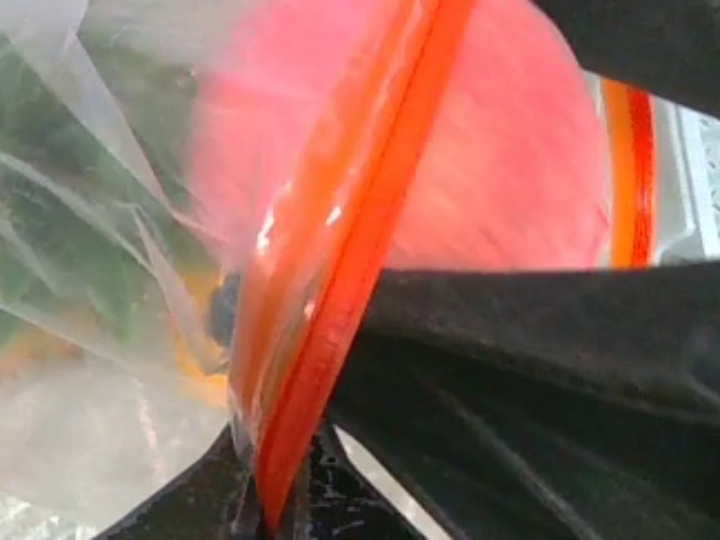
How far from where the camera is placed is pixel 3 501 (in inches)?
12.19

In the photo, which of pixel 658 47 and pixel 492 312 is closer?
pixel 492 312

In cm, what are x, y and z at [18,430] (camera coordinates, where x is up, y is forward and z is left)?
(-5.7, 30.5, 12.2)

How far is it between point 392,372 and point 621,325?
0.038 m

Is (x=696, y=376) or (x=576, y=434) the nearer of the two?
(x=696, y=376)

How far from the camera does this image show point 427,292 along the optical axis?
0.102 meters

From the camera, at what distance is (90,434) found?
311 mm

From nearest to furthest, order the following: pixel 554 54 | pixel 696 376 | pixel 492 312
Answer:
pixel 696 376 → pixel 492 312 → pixel 554 54

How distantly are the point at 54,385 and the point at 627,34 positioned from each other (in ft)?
0.751

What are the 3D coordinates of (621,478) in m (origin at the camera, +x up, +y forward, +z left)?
(-0.024, 0.101, -0.030)

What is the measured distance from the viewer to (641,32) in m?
0.162

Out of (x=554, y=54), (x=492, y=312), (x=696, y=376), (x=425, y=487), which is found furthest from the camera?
(x=554, y=54)

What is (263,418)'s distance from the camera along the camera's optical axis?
0.107m

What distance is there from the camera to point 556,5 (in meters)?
0.165

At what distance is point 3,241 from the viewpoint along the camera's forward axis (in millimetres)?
294

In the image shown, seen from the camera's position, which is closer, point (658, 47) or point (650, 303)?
point (650, 303)

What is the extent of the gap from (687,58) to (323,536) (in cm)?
12.1

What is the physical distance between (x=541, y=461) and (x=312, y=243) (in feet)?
0.125

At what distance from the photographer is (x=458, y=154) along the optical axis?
5.12 inches

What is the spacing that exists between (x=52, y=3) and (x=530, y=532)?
271mm

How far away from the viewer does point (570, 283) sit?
88 mm

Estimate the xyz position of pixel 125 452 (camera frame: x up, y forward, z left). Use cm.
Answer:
(-6.7, 31.6, 8.7)
